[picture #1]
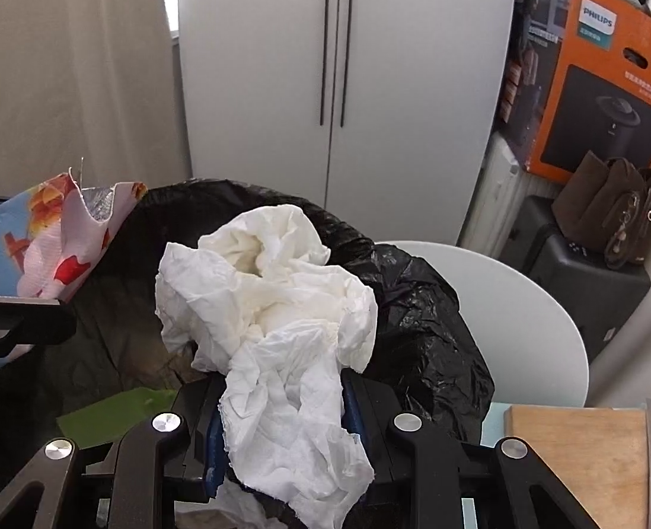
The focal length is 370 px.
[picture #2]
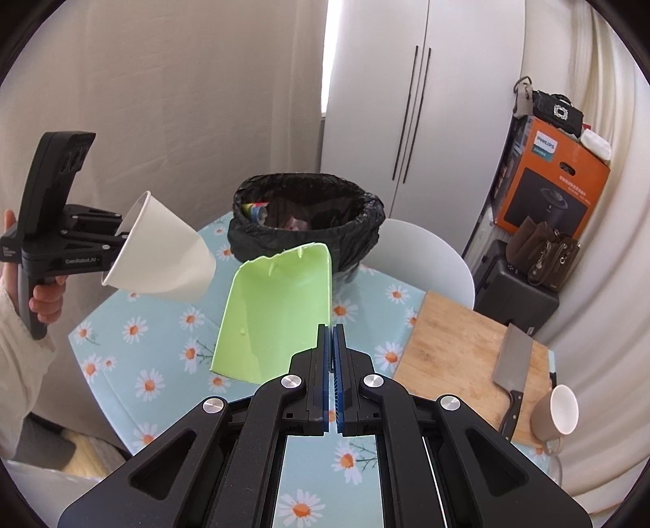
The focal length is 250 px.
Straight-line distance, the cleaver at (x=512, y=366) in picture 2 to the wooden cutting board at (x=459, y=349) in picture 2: 130 millimeters.
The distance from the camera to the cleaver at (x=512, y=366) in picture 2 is 360 millimeters.
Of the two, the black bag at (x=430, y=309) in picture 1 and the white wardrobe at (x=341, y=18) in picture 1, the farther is the white wardrobe.
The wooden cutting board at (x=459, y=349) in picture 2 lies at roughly 398 millimeters from the camera.
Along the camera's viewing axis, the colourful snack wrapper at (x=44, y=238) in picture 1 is 110 millimeters out.
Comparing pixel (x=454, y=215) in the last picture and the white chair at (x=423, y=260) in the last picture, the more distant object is pixel (x=454, y=215) in the last picture.
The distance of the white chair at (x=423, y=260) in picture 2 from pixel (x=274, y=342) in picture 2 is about 521 millimeters.
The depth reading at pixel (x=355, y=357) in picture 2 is 95 millimeters.
